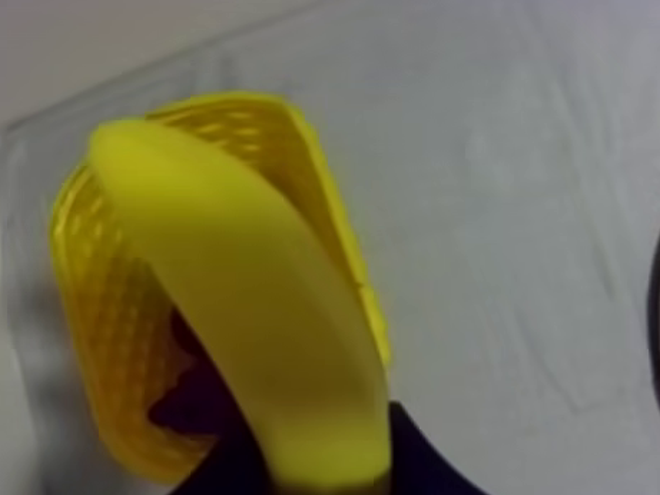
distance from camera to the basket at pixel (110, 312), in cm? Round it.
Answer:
Approximately 36 centimeters.
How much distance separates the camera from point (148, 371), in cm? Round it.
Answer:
Approximately 36 centimeters.
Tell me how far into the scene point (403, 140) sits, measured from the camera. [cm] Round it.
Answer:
Approximately 43 centimeters.
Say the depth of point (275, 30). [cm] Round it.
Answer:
Approximately 46 centimeters.
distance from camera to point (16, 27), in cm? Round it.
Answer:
Approximately 37 centimeters.
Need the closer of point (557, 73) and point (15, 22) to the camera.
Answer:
Point (15, 22).
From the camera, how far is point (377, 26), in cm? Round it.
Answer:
Approximately 45 centimeters.
